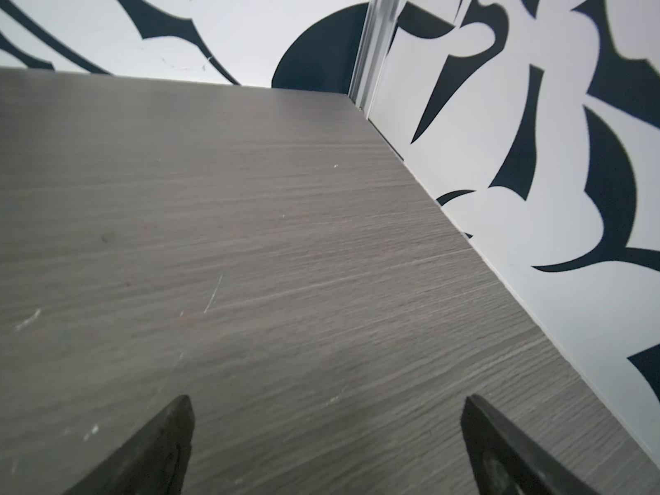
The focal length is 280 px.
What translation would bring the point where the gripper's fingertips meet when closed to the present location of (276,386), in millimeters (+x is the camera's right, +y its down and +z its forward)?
(-29, 20, 57)

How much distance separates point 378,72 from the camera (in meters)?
0.45

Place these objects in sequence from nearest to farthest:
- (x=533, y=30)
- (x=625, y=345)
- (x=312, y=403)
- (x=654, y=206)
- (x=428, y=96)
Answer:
(x=312, y=403)
(x=654, y=206)
(x=625, y=345)
(x=533, y=30)
(x=428, y=96)

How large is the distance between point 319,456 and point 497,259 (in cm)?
28.6

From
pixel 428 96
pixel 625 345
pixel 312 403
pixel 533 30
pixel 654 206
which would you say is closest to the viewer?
pixel 312 403

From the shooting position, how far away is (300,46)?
406mm

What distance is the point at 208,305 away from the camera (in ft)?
0.57

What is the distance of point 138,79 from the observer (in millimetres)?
340

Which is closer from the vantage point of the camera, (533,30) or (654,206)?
(654,206)

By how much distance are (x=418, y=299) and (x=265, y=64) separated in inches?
15.02

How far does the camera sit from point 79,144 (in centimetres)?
24.5

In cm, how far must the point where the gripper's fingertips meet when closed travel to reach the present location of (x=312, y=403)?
6.2

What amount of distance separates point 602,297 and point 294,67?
45.3 centimetres

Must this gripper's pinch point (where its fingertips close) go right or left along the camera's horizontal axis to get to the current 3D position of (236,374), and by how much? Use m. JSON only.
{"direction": "left", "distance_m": 0.051}

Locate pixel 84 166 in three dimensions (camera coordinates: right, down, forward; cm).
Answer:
(-20.0, -6.2, 23.0)

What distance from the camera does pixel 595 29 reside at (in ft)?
0.71

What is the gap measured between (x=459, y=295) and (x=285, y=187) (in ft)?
0.59

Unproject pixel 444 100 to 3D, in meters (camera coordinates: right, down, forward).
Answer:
(0.148, -0.178, 0.356)

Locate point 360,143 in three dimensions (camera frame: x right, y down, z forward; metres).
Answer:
(0.038, -0.124, 0.356)

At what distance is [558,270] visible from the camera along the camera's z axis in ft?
0.86

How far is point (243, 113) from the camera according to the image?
0.34 metres

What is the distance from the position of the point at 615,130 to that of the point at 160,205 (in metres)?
0.36

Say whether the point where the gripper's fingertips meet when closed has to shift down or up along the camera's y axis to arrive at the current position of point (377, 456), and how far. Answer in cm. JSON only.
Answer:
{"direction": "down", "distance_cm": 4.7}

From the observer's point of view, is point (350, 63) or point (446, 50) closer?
point (446, 50)

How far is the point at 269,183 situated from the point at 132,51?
0.26m

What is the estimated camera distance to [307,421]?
0.468 ft

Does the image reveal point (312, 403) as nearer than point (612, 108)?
Yes
